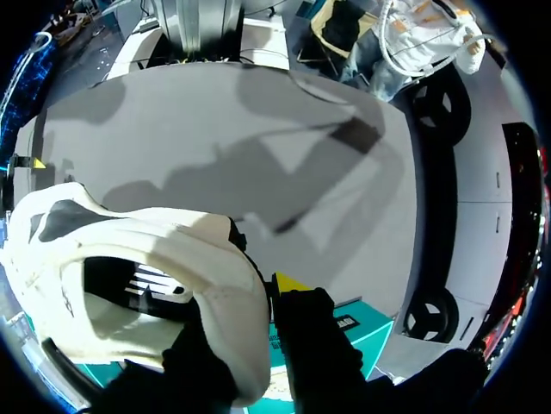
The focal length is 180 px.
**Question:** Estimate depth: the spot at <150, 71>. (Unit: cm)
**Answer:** About 28.4 cm from the camera.

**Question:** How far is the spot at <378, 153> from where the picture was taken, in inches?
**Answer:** I'd say 17.3 in.

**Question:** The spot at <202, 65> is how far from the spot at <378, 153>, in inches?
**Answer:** Estimated: 20.5 in.

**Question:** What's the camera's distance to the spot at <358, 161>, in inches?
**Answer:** The camera is 16.5 in from the spot at <358, 161>.

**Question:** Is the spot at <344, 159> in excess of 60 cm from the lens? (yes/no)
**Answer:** no

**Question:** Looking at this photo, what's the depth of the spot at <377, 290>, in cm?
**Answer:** I'd say 45.1 cm.

